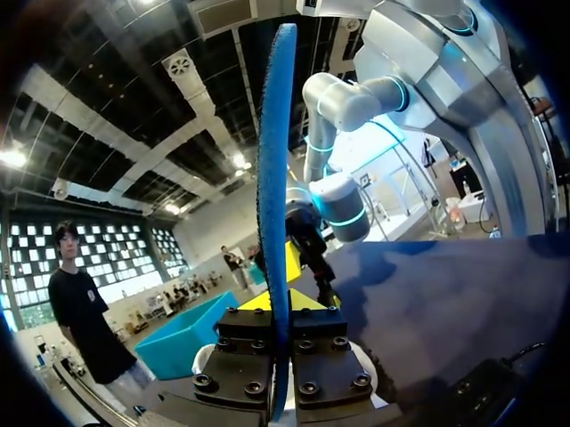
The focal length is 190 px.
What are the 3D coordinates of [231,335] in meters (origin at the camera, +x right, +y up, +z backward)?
(-0.024, -0.053, -0.071)

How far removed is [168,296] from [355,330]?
28.401ft

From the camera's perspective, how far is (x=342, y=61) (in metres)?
4.538

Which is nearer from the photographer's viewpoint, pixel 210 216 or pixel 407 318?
pixel 407 318

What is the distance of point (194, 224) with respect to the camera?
8167 millimetres

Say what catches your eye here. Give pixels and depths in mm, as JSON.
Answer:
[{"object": "insole", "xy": [274, 160], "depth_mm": 56}]

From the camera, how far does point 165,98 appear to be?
3768 mm

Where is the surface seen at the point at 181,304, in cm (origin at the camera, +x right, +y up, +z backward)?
(-440.9, -374.0, -665.7)

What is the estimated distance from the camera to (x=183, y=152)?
593.8cm

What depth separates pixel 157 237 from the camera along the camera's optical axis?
7560 millimetres

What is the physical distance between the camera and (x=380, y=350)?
7.92 inches

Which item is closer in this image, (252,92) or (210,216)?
(252,92)

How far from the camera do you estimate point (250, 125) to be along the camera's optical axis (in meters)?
6.541

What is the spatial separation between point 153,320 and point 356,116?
846.8 centimetres

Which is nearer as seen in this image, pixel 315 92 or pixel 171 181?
pixel 315 92

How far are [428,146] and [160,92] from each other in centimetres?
629.3

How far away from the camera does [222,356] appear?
58mm

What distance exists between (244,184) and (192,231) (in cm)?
330.7
